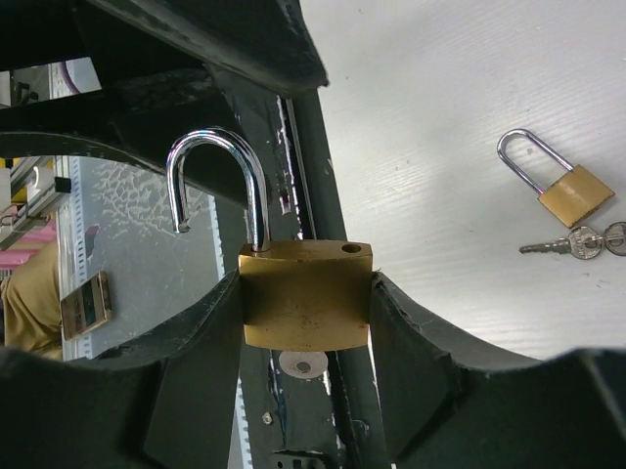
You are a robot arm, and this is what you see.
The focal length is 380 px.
(1) how much further back is the spot at (316, 412) compared to the spot at (541, 163)
Give it in centimetres.
Solution: 9.7 cm.
(2) How far into the scene is the spot at (187, 44), counting from the camera? Give it in centimetres.
Solution: 8.9 cm.
(3) Can you tell how far the spot at (424, 265) is from the camera? Give it in centimetres.
Solution: 29.0 cm.
(4) Can you tell how far the spot at (355, 392) is from the camera? Give it in centimetres.
Solution: 33.0 cm.
(5) Need depth of the spot at (322, 21) from the camera. Give it in centimetres.
Solution: 35.9 cm.
(6) camera to the spot at (480, 358) distance pls
Give it in centimetres.
Solution: 6.7 cm.
